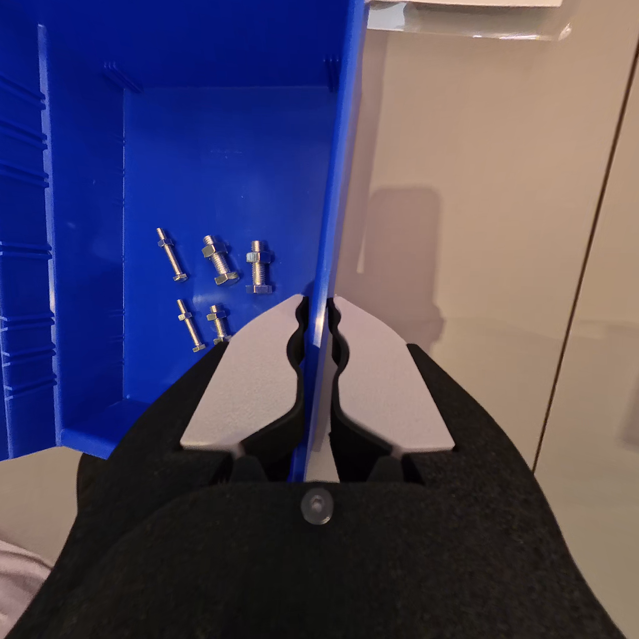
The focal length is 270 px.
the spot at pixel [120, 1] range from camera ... 14.1 cm
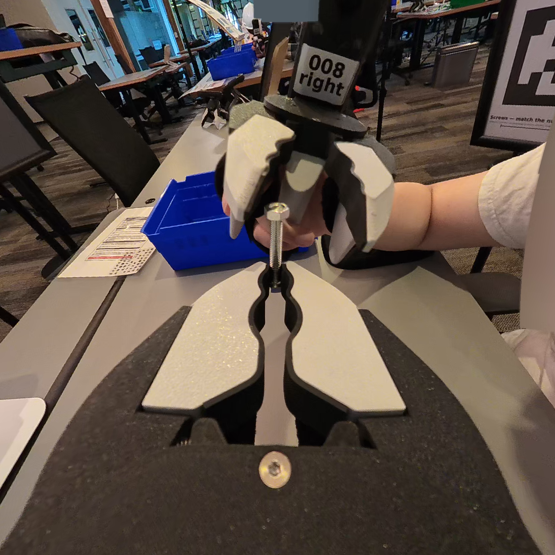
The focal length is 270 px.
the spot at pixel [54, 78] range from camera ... 239.6 cm
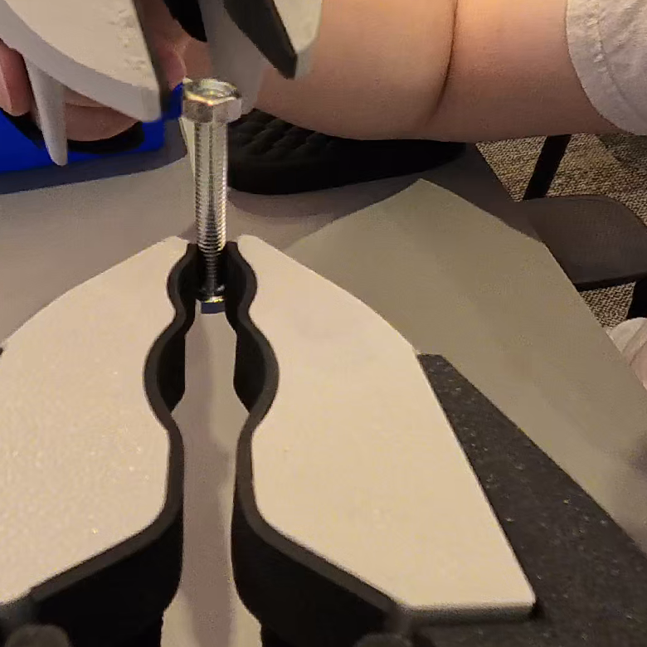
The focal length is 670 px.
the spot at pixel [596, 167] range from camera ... 159.6 cm
